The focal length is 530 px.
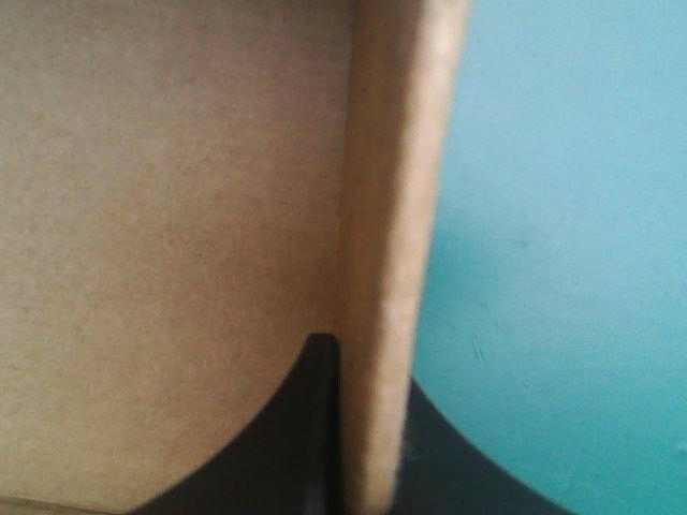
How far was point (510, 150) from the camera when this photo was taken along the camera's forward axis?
152 millimetres

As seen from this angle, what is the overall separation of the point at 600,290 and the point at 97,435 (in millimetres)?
160

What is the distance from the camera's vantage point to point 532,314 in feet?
0.522

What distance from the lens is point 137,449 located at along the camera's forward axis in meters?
0.168

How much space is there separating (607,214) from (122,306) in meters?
0.144

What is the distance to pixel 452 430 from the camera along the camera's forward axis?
0.081 meters

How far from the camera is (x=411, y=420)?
0.083 metres

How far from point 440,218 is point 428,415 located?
3.06 inches

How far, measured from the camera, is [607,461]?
0.168 m

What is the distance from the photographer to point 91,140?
0.146m

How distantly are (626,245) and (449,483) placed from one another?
118 millimetres

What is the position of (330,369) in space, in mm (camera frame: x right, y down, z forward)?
(-2, 26, 99)

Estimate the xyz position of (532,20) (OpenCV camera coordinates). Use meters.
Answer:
(0.052, -0.058, 0.147)

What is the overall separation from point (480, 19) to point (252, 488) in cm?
13.1

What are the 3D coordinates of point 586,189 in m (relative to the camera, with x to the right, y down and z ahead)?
(0.071, -0.013, 0.154)

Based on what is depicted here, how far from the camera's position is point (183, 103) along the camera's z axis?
0.144 m

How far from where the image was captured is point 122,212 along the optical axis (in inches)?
5.92
